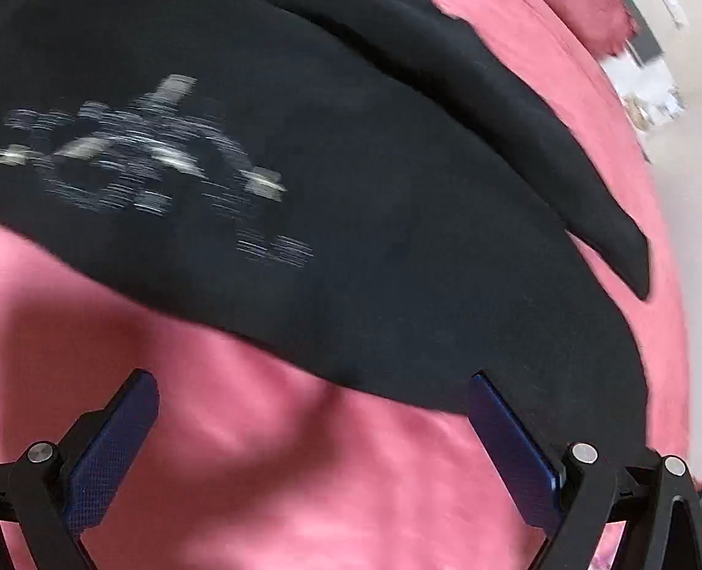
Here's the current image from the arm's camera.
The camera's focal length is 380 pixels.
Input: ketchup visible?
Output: no
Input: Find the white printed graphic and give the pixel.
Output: 143,155
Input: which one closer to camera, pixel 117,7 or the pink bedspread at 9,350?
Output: the pink bedspread at 9,350
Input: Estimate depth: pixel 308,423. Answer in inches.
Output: about 6.7 inches
